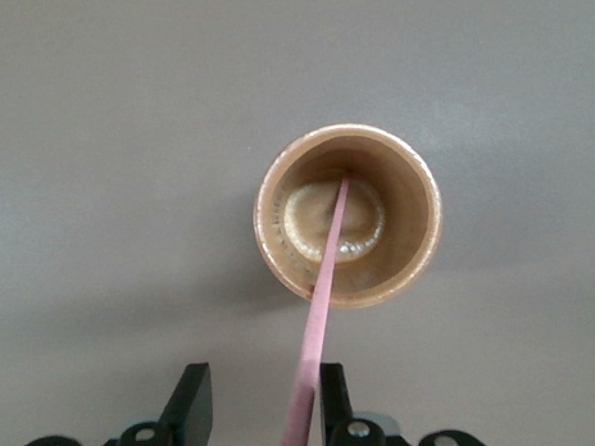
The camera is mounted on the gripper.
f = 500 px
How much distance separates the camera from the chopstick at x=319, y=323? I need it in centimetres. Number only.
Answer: 18.7
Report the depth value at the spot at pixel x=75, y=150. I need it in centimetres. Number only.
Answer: 34.4
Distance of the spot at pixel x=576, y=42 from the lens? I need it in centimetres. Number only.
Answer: 33.4
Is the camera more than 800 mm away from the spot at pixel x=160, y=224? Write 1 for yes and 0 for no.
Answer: 0
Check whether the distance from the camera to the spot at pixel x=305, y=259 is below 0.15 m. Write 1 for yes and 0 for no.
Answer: 0
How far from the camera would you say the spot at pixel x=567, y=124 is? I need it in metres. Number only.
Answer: 0.335
